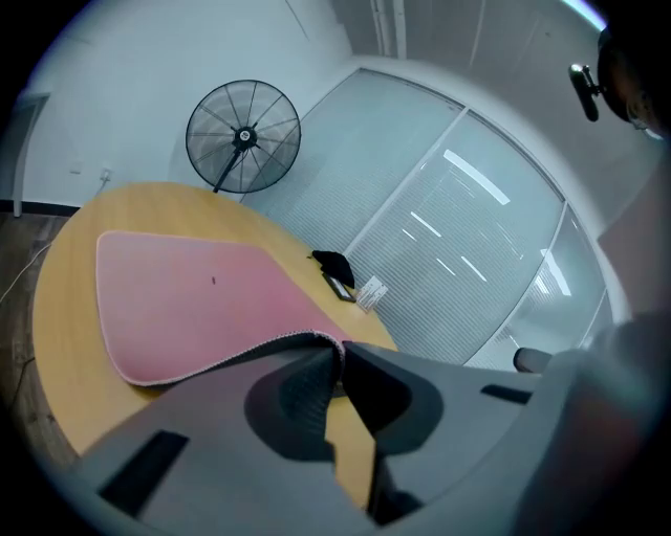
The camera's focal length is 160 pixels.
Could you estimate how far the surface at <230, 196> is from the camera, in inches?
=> 44.4 in
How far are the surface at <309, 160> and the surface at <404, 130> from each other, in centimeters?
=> 70.5 cm
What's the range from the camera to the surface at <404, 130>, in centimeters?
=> 83.2 cm
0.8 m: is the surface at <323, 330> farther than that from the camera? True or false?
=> false
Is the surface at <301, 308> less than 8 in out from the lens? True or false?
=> false
